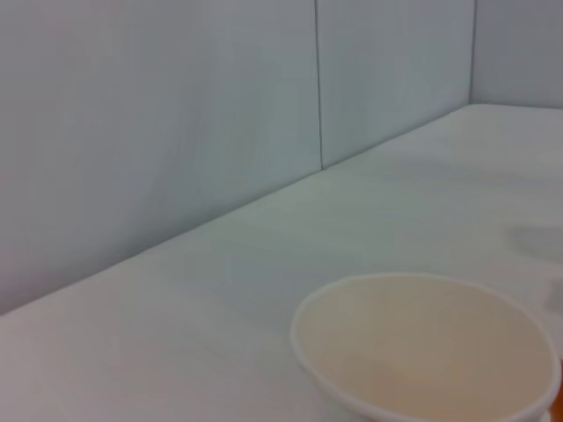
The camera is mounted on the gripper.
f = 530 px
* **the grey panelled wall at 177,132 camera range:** 43.9cm
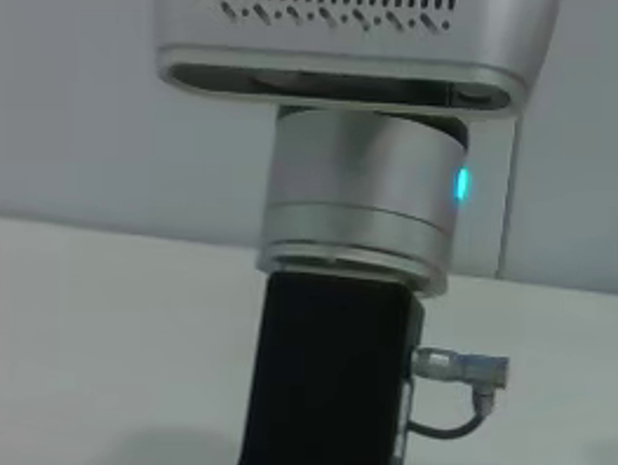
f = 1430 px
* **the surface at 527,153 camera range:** 84.5cm
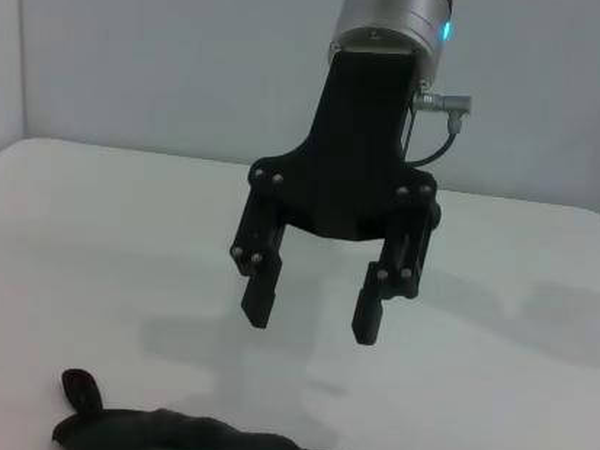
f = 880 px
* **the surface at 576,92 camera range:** 81.4cm
